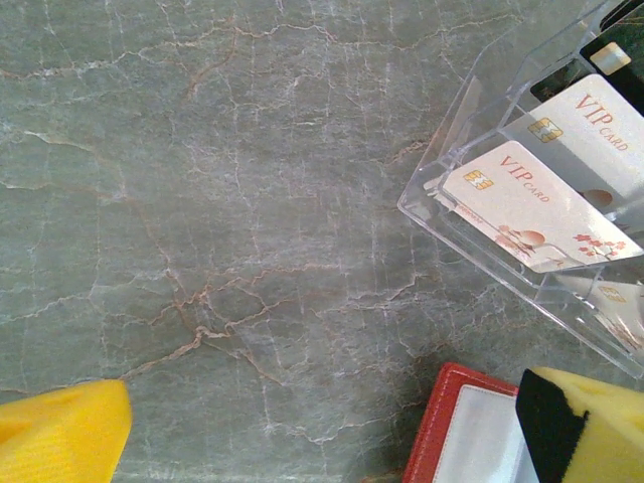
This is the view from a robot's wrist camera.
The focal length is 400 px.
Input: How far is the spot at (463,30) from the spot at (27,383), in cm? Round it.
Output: 26cm
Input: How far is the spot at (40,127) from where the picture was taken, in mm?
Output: 153mm
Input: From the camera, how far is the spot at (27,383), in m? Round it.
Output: 0.15m
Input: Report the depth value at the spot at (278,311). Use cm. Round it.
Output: 18cm
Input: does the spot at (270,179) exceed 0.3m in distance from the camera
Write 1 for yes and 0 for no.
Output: 0
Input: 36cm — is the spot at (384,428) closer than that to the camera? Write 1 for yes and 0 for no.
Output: 1
